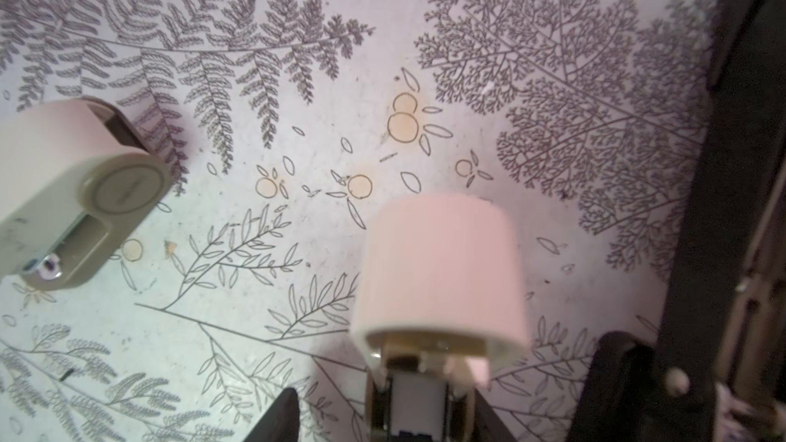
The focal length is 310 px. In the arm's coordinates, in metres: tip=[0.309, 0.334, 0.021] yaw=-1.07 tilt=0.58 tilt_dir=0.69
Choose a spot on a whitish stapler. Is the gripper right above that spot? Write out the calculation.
Whitish stapler: pixel (59, 184)
Where the gripper would land: (375, 406)
Error right in the image ≈ -0.085 m
Error up in the image ≈ 0.061 m
Image right, in the arm's axes = (cos(yaw), sin(yaw)) = (cos(-1.07), sin(-1.07)) = (0.480, -0.877)
Image up, in the arm's axes = (-sin(yaw), cos(yaw)) = (0.877, 0.480)
Move = error right · image right + error up · image up = -0.085 · (0.480, -0.877) + 0.061 · (0.877, 0.480) = (0.013, 0.104) m
New position = tip + move = (0.309, 0.334) + (0.013, 0.104) = (0.322, 0.438) m
Length of the move = √(0.013² + 0.104²) = 0.105 m
Lined up (within 0.02 m)? 0.105 ≥ 0.02, so no
